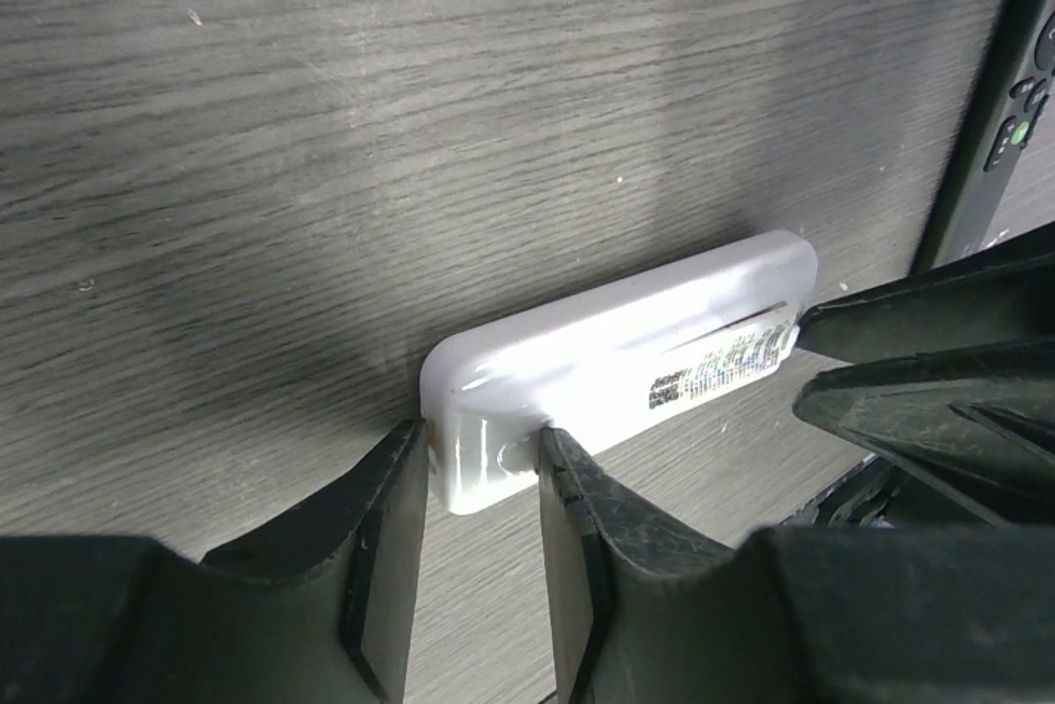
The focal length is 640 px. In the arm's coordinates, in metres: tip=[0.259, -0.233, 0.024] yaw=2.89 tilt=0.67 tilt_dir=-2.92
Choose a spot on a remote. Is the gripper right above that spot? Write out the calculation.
Remote: pixel (976, 155)
Going straight down, the gripper lands at: (477, 434)
Offset right in the image ≈ 0.239 m
Offset up in the image ≈ 0.026 m
Image right, in the arm's axes = (cos(yaw), sin(yaw)) = (cos(2.89), sin(2.89)) = (-0.969, 0.249)
Image up, in the arm's axes = (-sin(yaw), cos(yaw)) = (-0.249, -0.969)
Move = offset right × image right + offset up × image up = 0.239 × (-0.969, 0.249) + 0.026 × (-0.249, -0.969) = (-0.238, 0.034) m
Goal = tip + move = (0.259, -0.233) + (-0.238, 0.034) = (0.021, -0.199) m
Distance to move = √((-0.238)² + 0.034²) = 0.240 m
Lined up (within 0.02 m)? 0.240 ≥ 0.02, so no
